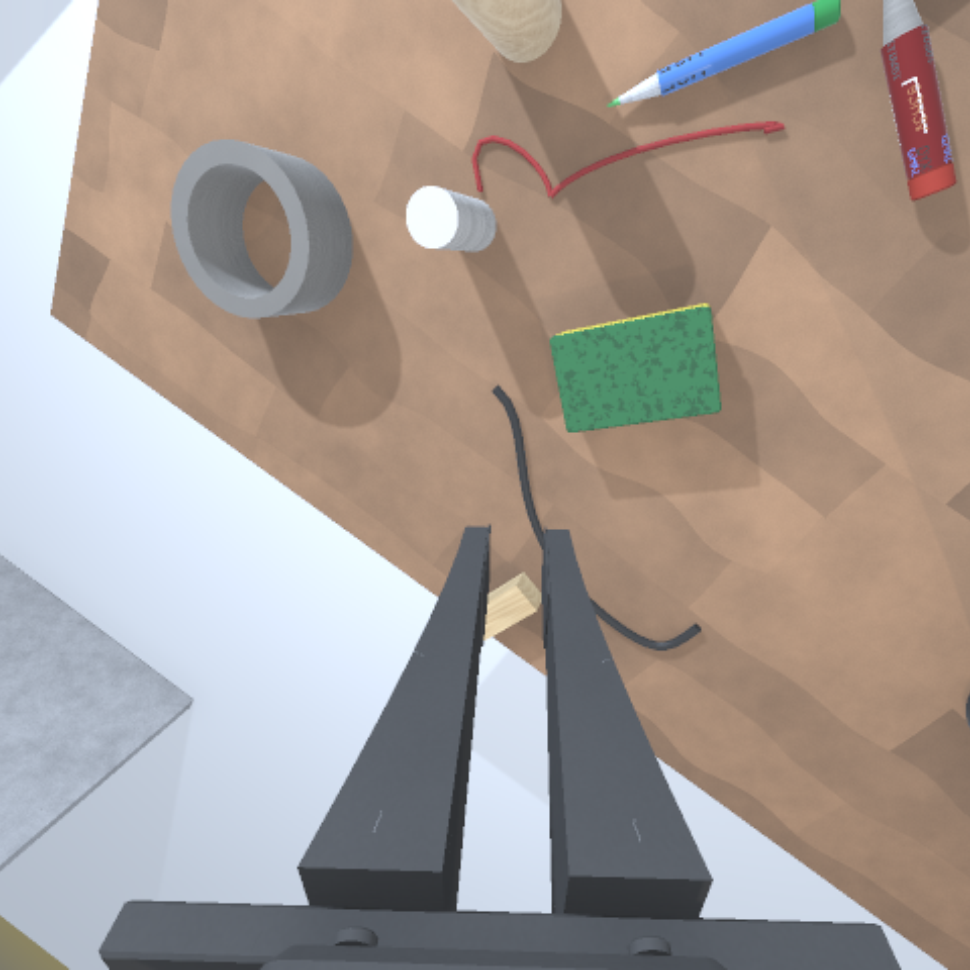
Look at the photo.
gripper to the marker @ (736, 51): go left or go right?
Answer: Right!
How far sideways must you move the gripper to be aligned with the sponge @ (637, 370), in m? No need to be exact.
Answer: Close to 0.07 m to the right.
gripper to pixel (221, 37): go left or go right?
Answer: From what I can see, left.
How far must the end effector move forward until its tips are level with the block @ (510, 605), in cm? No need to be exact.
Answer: It's 20 cm.
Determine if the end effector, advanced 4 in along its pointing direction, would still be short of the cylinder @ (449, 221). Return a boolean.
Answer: true
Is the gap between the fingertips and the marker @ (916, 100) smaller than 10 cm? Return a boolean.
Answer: false
